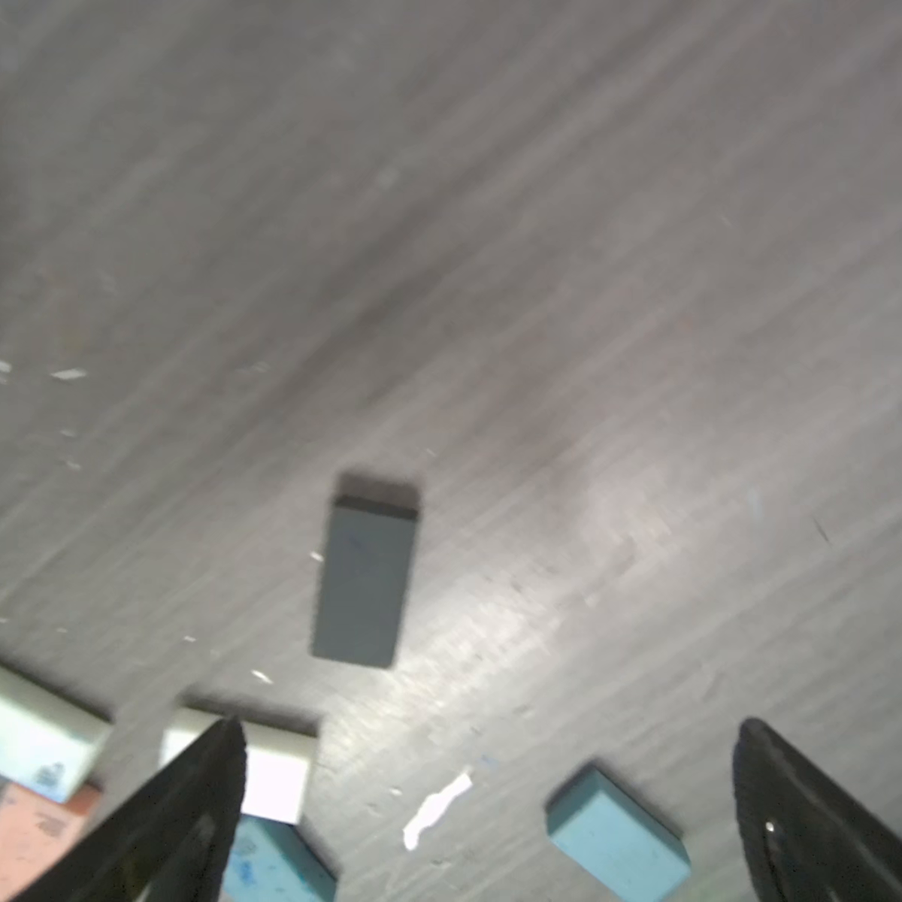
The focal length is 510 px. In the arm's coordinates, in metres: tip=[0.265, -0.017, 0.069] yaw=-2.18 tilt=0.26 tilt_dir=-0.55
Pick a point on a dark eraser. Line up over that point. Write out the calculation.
Dark eraser: pixel (366, 582)
Spot straight below the gripper: (506, 590)
Offset right in the picture ≈ -0.041 m
Offset up in the picture ≈ 0.004 m
Picture right, in the arm's axes = (cos(yaw), sin(yaw)) = (cos(-2.18), sin(-2.18)) = (-0.572, -0.820)
Picture up, in the arm's axes = (-sin(yaw), cos(yaw)) = (0.820, -0.572)
Move = offset right × picture right + offset up × picture up = -0.041 × (-0.572, -0.820) + 0.004 × (0.820, -0.572) = (0.027, 0.031) m
Target = tip + move = (0.265, -0.017) + (0.027, 0.031) = (0.292, 0.014) m
Distance to move = √(0.027² + 0.031²) = 0.041 m
Already lined up (within 0.02 m)? 0.041 ≥ 0.02, so no
